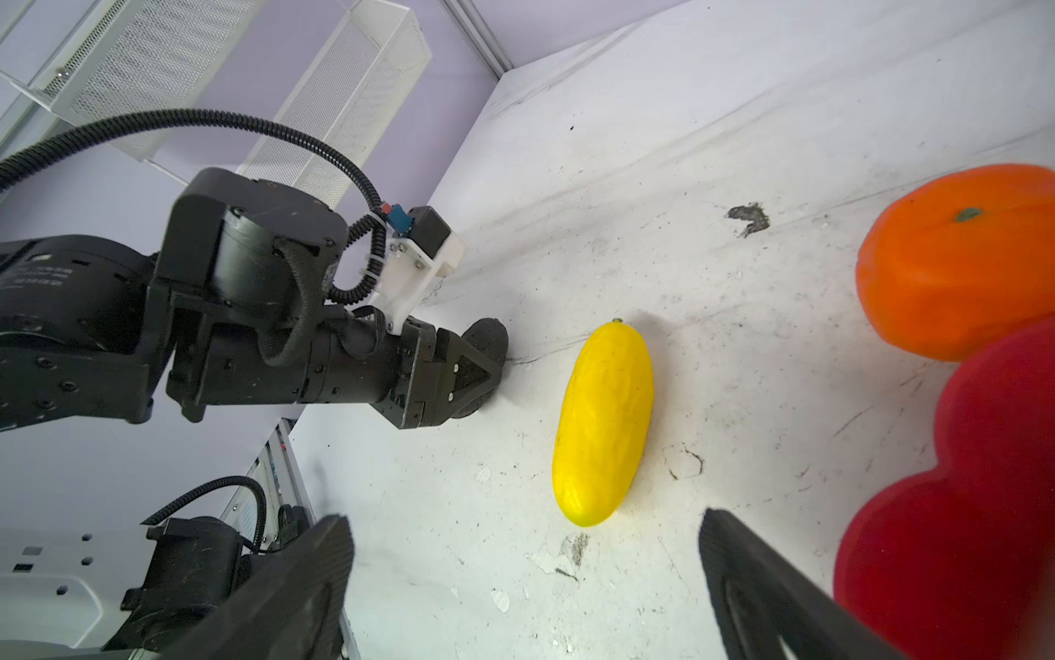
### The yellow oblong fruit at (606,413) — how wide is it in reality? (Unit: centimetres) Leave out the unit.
5.3

